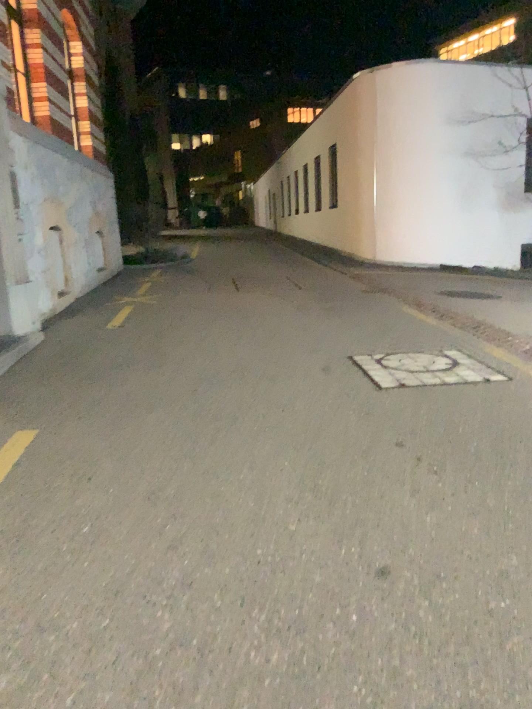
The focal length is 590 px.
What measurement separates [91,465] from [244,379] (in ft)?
5.94

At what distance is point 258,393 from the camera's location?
4656 mm

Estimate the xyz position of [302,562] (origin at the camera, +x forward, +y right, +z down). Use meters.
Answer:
(2.42, 0.15, 0.89)

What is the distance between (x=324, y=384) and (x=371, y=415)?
74cm

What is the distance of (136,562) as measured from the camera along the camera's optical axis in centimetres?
245

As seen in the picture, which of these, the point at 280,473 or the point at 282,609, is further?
the point at 280,473

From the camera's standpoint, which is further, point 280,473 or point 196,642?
point 280,473

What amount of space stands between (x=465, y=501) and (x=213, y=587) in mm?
1349

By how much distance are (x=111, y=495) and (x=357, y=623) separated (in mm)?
1489

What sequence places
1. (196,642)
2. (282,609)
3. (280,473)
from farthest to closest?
(280,473), (282,609), (196,642)

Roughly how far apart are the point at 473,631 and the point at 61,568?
1.62 metres

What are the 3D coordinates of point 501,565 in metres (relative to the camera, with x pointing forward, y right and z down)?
(2.39, 0.96, 0.89)

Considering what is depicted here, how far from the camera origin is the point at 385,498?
2947mm

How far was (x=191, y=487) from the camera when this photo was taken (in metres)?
3.11

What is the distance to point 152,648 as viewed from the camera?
1.96m

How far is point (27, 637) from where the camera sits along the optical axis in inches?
80.7

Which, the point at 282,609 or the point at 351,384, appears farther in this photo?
the point at 351,384

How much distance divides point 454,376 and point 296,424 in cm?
150

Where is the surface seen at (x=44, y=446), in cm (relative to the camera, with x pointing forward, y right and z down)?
(373, -139, 63)

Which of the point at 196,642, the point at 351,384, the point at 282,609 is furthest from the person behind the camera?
the point at 351,384

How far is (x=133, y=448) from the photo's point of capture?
12.0 feet

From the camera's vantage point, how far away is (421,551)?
2.49 m

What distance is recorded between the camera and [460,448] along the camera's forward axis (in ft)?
11.6
